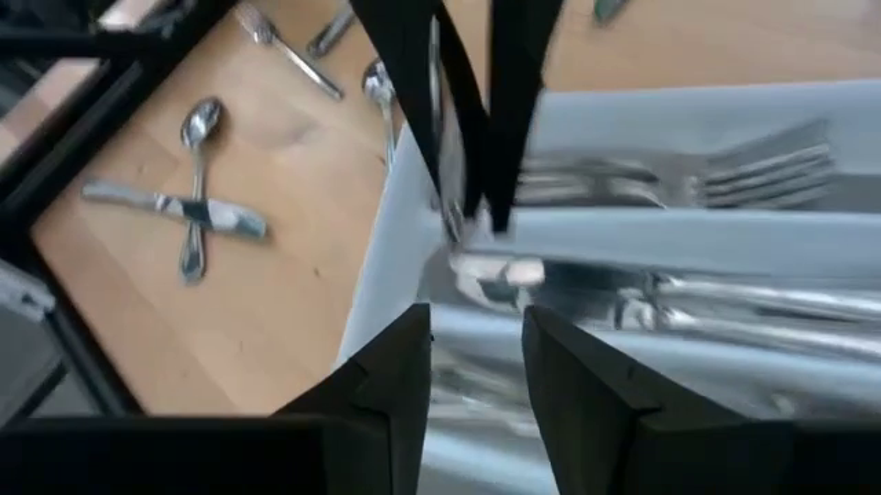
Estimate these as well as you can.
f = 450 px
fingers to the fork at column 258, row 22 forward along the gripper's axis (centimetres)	38.2
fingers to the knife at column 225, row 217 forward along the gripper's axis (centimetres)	23.0
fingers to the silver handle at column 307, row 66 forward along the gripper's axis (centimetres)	31.6
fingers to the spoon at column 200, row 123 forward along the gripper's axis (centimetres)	31.2
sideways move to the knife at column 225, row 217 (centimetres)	left by 17.5
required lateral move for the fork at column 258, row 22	left
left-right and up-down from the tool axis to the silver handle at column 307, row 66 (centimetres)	left by 12.5, then up by 6.6
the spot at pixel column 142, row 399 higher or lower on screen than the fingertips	lower
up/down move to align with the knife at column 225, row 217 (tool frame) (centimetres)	down by 4.3
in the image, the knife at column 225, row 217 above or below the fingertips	above
